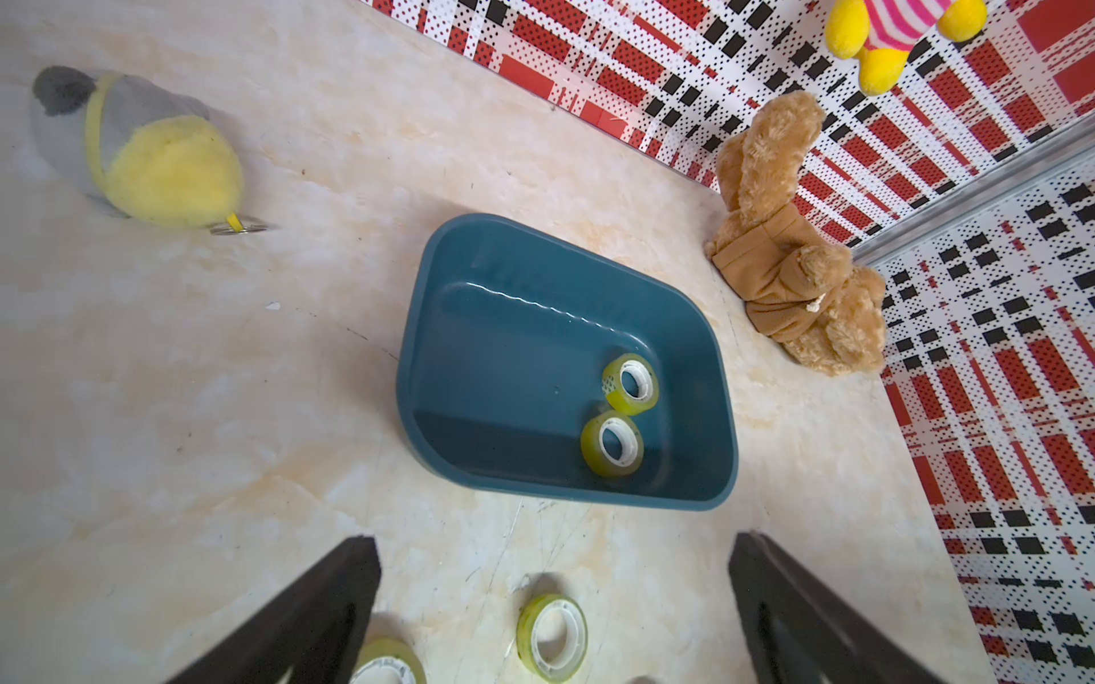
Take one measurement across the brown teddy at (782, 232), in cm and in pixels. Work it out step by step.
True span ~ 27.9 cm
Edges: (746, 130), (832, 374)
Span in pixels = sqrt((832 - 746)**2 + (374 - 130)**2) = 259 px
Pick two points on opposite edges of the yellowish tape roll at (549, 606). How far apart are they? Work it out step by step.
True span ~ 4.3 cm
Edges: (516, 638), (587, 638)
Span in pixels = 587 - 516 = 71 px
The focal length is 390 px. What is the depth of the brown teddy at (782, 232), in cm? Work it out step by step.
Distance = focal length * true span / span in pixels = 390 * 27.9 / 259 = 42.0 cm
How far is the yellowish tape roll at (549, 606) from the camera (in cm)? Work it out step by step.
Distance = focal length * true span / span in pixels = 390 * 4.3 / 71 = 23.6 cm
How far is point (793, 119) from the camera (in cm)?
38.4
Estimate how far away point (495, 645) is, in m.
0.223
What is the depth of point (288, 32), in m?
0.317
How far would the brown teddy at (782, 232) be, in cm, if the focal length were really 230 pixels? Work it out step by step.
Distance = focal length * true span / span in pixels = 230 * 27.9 / 259 = 24.8 cm
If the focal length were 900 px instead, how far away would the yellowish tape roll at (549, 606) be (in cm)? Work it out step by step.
Distance = focal length * true span / span in pixels = 900 * 4.3 / 71 = 54.5 cm
